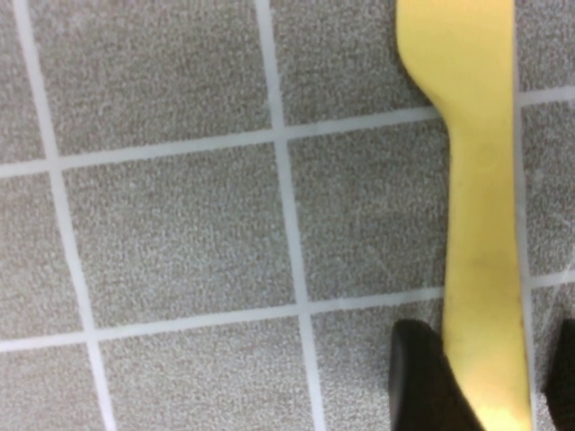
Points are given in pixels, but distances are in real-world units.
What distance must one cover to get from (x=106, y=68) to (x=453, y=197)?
0.073 metres

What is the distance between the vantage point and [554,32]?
0.106 m

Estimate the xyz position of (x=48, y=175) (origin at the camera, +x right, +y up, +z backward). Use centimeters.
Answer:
(-4.8, 1.0, -11.3)

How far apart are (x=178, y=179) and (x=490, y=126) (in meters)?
0.062

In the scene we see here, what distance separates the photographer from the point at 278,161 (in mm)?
111

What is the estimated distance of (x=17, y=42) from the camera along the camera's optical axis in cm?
10.8

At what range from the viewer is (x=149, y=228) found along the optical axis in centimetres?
11.5

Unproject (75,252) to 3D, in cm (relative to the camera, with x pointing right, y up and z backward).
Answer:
(-4.5, -0.6, -11.6)

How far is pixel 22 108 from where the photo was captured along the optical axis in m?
0.110

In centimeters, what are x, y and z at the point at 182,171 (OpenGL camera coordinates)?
(-2.1, 1.1, -11.2)

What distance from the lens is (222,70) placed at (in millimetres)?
108

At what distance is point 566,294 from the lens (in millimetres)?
115

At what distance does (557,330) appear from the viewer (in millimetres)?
117

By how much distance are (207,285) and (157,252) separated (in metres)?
0.013

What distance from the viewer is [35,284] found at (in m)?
0.117

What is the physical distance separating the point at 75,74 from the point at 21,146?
19mm

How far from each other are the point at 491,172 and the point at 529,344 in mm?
39
